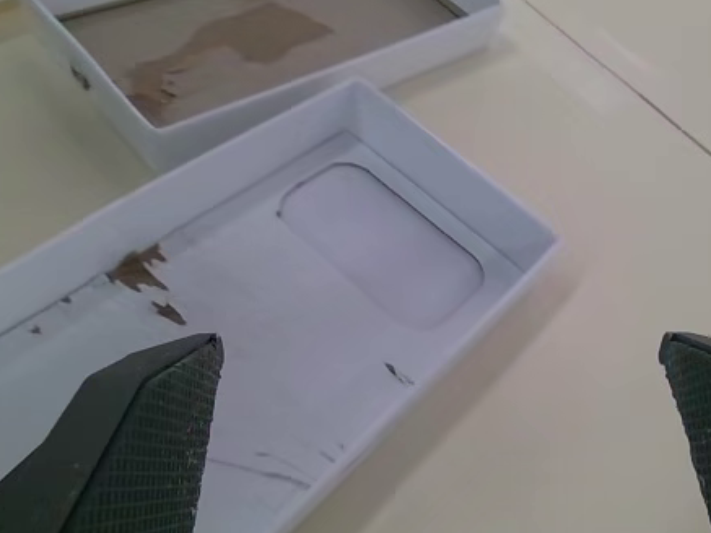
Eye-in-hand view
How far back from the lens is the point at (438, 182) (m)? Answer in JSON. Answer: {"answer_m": 0.248}
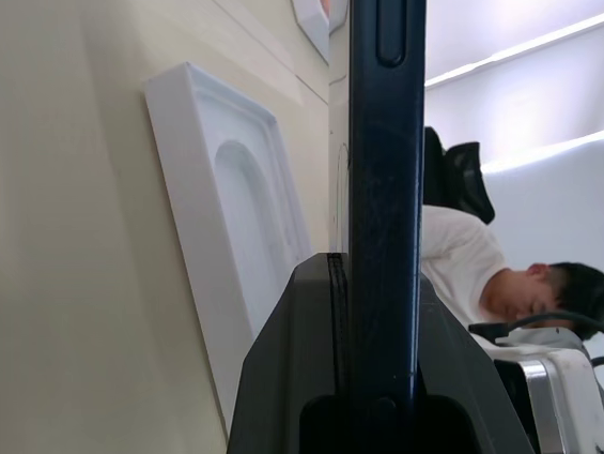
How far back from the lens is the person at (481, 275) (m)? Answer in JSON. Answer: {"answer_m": 1.011}
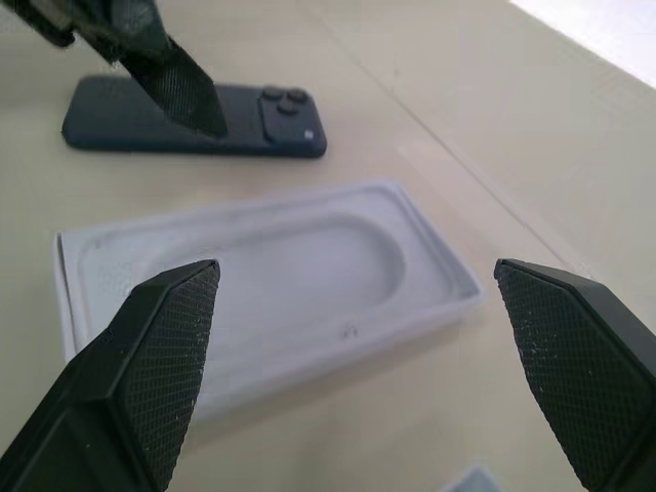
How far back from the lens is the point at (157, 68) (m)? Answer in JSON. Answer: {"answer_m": 0.167}
